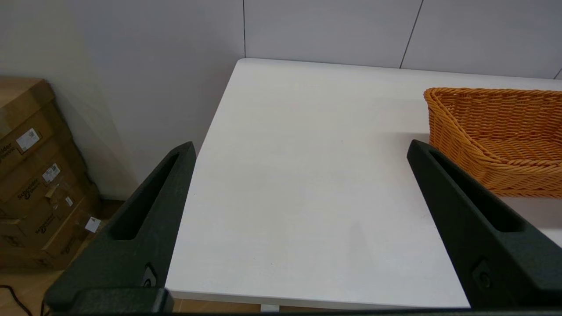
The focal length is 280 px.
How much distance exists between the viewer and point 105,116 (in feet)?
2.976

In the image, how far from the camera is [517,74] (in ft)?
2.394

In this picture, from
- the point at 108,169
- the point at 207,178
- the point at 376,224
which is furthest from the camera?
the point at 108,169

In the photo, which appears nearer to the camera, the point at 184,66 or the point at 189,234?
the point at 189,234

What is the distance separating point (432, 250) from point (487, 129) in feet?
0.912

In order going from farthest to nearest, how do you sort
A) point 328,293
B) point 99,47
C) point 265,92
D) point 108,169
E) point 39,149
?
point 108,169 > point 39,149 > point 99,47 > point 265,92 > point 328,293

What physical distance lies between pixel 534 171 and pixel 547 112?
215mm

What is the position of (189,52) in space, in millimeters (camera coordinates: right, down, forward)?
(-242, -279, 716)

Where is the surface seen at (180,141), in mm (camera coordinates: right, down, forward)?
(-340, -68, 919)

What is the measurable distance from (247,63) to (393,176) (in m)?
0.449

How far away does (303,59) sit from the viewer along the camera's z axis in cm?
71.9

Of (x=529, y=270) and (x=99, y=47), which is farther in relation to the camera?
(x=99, y=47)

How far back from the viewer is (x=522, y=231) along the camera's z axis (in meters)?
0.074

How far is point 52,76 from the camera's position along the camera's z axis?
819 mm

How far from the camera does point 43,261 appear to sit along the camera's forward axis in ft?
3.158

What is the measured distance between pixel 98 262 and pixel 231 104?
501mm

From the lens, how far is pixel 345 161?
44.1 centimetres

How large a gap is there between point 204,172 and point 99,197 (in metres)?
1.028

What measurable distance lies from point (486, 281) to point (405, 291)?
249 mm

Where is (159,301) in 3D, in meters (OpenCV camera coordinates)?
(-0.025, 0.028, 0.056)

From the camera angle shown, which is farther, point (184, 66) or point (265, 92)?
point (184, 66)

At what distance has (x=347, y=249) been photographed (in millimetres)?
326

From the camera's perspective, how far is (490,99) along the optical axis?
45.5 cm
